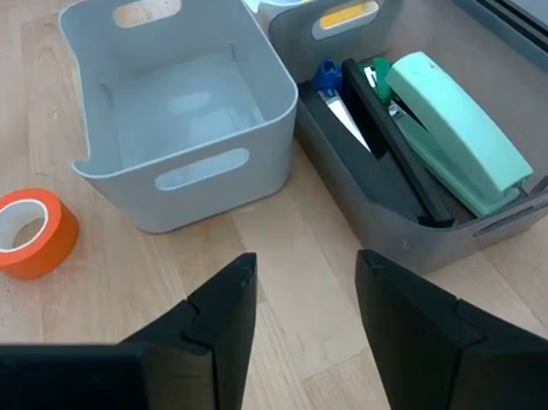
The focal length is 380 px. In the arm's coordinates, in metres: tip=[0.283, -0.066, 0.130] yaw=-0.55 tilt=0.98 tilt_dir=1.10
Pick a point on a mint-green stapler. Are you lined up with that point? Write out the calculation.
Mint-green stapler: pixel (472, 158)
Spot straight below the gripper: (313, 369)
Offset right in the image ≈ 0.107 m
Offset up in the image ≈ 0.113 m
Image right, in the arm's axes = (cos(yaw), sin(yaw)) = (cos(-0.55), sin(-0.55)) = (0.853, -0.523)
Image up, in the arm's axes = (-sin(yaw), cos(yaw)) = (0.523, 0.853)
Move = offset right · image right + offset up · image up = 0.107 · (0.853, -0.523) + 0.113 · (0.523, 0.853) = (0.150, 0.040) m
New position = tip + move = (0.283, -0.066) + (0.150, 0.040) = (0.433, -0.026) m
Length of the move = √(0.150² + 0.040²) = 0.155 m
Lined up (within 0.02 m)? 0.155 ≥ 0.02, so no
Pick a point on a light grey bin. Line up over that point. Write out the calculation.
Light grey bin: pixel (189, 92)
Spot straight below the gripper: (313, 369)
Offset right in the image ≈ -0.099 m
Offset up in the image ≈ 0.237 m
Image right, in the arm's axes = (cos(yaw), sin(yaw)) = (cos(-0.55), sin(-0.55)) = (0.853, -0.523)
Image up, in the arm's axes = (-sin(yaw), cos(yaw)) = (0.523, 0.853)
Move = offset right · image right + offset up · image up = -0.099 · (0.853, -0.523) + 0.237 · (0.523, 0.853) = (0.040, 0.254) m
New position = tip + move = (0.283, -0.066) + (0.040, 0.254) = (0.323, 0.188) m
Length of the move = √(0.040² + 0.254²) = 0.257 m
Lined up before the move (within 0.02 m)? 0.257 ≥ 0.02, so no
